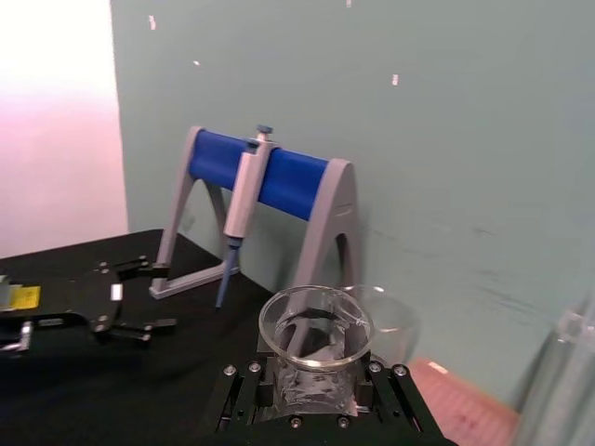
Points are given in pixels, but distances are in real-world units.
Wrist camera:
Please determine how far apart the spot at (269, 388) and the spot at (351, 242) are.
about 305 millimetres

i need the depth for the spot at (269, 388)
about 138 millimetres

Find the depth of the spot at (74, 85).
about 910 millimetres

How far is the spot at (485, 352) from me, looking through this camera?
about 397 millimetres

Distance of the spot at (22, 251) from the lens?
about 947 millimetres

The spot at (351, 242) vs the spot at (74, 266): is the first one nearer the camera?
yes

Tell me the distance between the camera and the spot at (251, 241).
about 675 millimetres

